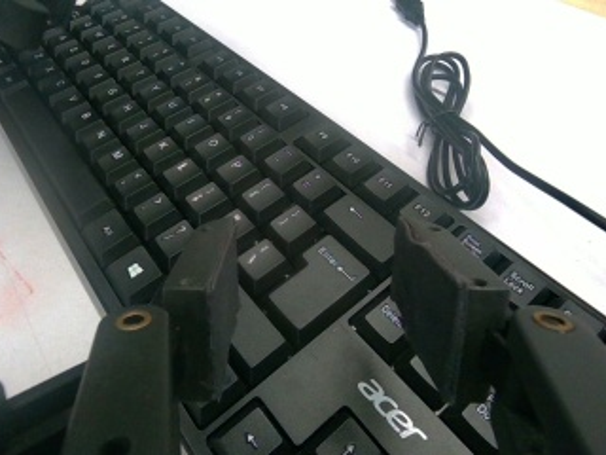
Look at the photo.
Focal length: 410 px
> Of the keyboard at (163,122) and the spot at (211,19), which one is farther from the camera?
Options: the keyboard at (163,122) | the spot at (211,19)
the spot at (211,19)
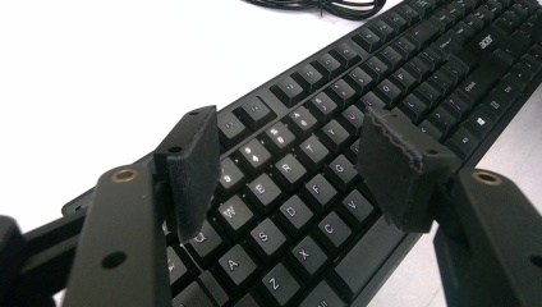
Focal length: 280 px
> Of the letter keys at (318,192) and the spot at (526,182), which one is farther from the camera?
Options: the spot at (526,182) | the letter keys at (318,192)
the spot at (526,182)
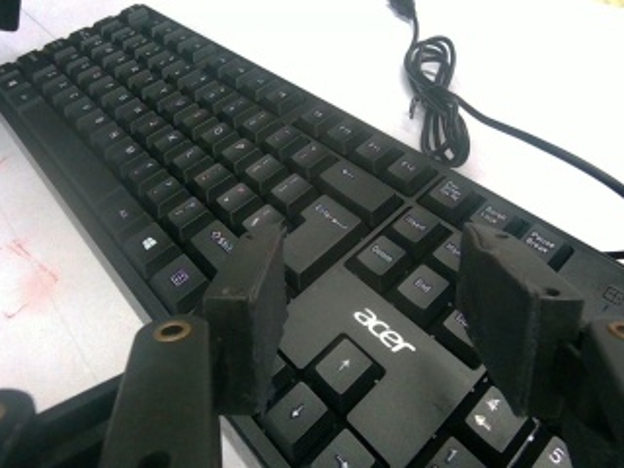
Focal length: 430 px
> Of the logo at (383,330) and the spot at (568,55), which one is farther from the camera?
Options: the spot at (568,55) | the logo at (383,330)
the spot at (568,55)
